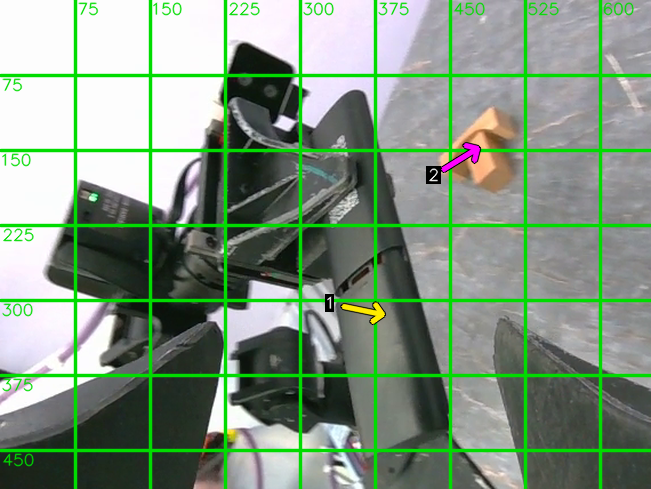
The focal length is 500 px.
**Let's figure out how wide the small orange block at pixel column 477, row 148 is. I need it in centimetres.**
7.2 centimetres.

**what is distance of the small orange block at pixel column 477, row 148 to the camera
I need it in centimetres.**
45.2 centimetres.

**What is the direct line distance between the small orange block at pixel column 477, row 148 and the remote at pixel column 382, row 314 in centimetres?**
32.2 centimetres.

